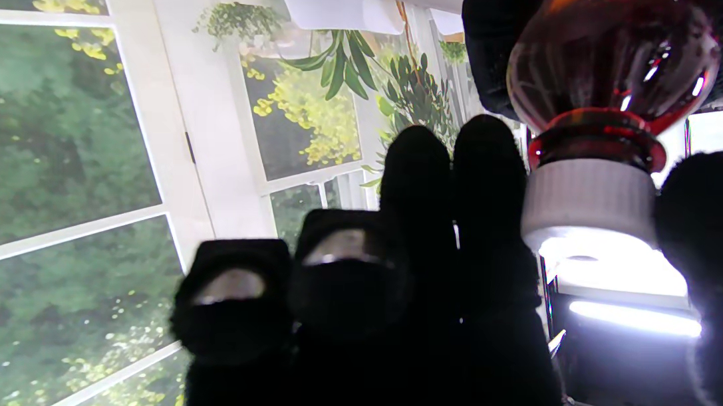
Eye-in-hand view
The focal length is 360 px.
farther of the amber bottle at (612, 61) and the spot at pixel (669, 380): The spot at pixel (669, 380)
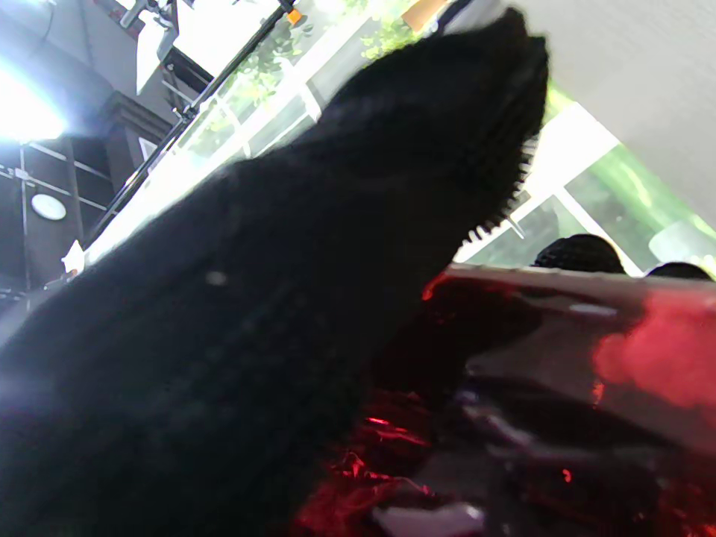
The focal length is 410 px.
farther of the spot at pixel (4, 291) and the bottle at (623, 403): The spot at pixel (4, 291)
